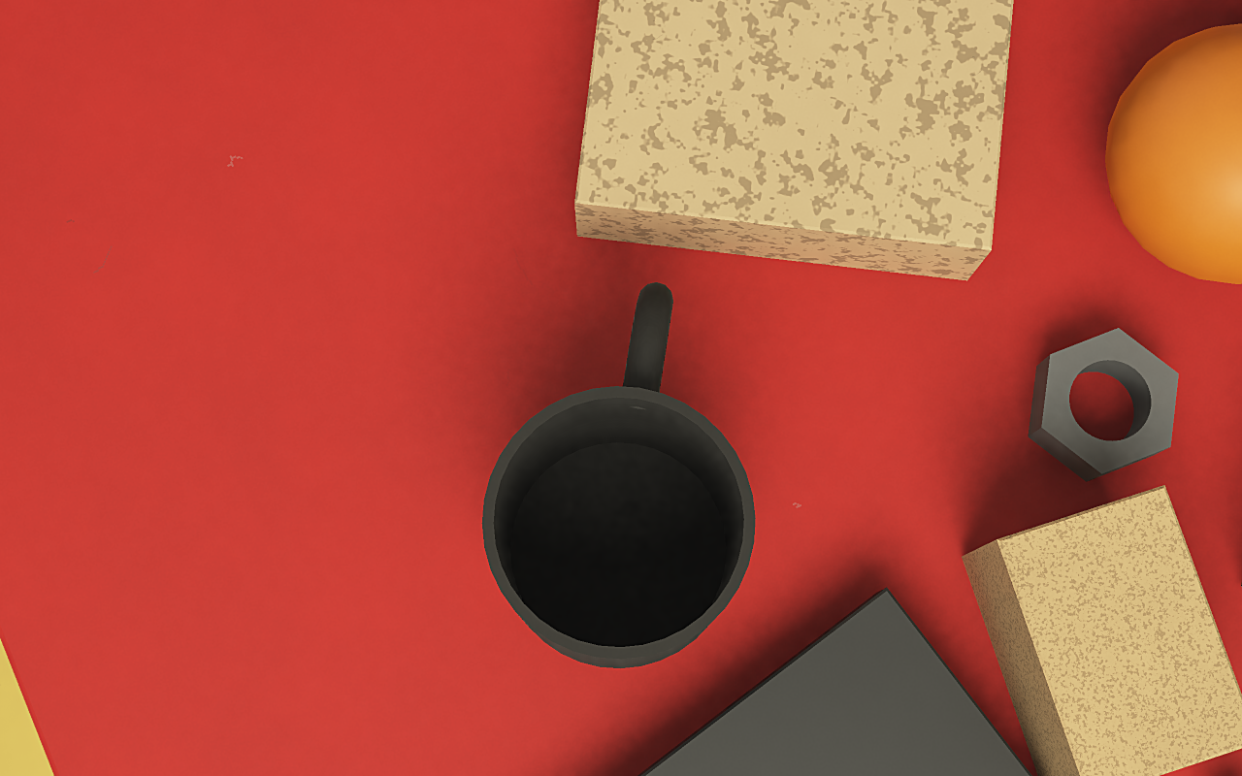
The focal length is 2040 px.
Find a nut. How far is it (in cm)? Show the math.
Location: (1139, 382)
Edges: (1029, 433), (1178, 374)
Span in the image = √((1178 - 1029)² + (433 - 374)²) = 160 px
Actual span ≈ 4.7 cm
Depth = focal length × actual span / span in the image = 2040 × 4.7 / 160 = 59.9 cm
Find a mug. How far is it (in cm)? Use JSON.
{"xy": [620, 514], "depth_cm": 61.4}
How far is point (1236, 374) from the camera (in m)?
0.626
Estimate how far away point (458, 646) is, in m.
0.612
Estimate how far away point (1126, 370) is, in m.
0.612
